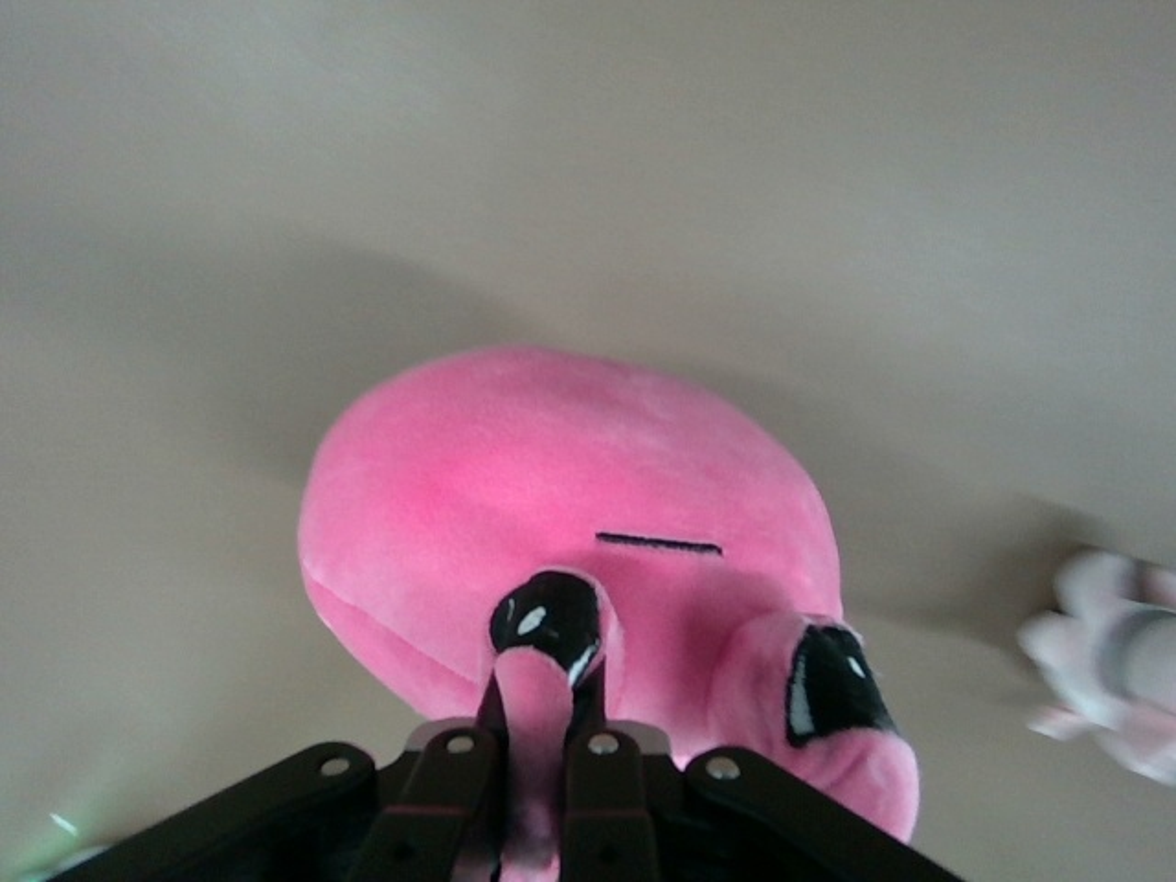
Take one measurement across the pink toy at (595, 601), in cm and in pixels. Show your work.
Real size ~ 14.1 cm
Edge pixels: (328, 624), (839, 582)
Size in pixels = sqrt((839 - 328)**2 + (624 - 582)**2) = 513 px
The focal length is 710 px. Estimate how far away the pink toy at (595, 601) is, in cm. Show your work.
Distance from the camera = focal length * real size / size in pixels = 710 * 14.1 / 513 = 19.5 cm
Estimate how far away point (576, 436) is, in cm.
19.8
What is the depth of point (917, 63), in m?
0.397
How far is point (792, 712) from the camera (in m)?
0.154
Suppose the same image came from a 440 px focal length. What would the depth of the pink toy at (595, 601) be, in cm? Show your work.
Distance from the camera = focal length * real size / size in pixels = 440 * 14.1 / 513 = 12.1 cm
